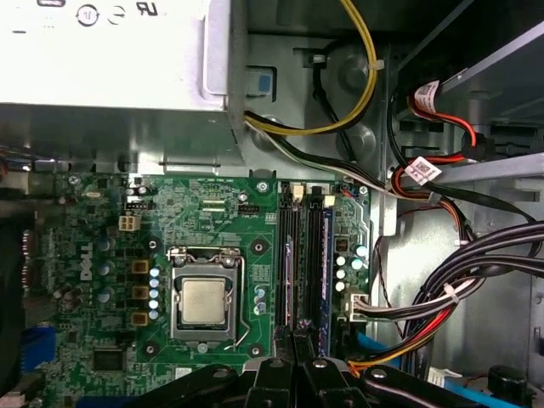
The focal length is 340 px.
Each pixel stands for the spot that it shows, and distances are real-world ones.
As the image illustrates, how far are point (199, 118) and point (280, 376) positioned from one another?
0.08 metres

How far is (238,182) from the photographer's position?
0.24 metres

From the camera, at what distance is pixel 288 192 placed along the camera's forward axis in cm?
24.0

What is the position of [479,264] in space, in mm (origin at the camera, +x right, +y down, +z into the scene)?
(116, 31, 186)

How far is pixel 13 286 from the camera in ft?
0.60

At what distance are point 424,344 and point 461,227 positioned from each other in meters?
0.08

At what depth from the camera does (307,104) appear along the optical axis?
0.25 metres

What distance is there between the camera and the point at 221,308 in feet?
0.77

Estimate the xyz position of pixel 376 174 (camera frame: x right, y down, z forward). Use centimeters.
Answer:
(8.0, -2.6, 25.4)

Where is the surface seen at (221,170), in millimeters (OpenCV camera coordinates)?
(-36, -28, 246)

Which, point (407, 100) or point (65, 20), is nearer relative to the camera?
point (65, 20)

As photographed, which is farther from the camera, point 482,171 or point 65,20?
point 482,171

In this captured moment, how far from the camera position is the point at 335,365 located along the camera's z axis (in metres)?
0.11

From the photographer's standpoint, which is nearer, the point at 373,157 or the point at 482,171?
the point at 482,171

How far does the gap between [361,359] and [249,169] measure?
148mm

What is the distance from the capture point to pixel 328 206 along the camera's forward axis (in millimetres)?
224

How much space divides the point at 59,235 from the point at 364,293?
21.5 cm

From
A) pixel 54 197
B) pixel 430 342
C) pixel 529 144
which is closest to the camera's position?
pixel 430 342

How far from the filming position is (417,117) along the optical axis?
0.24m

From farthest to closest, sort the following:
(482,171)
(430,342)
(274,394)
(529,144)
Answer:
(529,144) → (430,342) → (482,171) → (274,394)

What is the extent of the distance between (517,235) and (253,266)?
0.523ft

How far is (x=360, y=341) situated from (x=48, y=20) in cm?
22.0

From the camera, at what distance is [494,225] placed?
0.20m
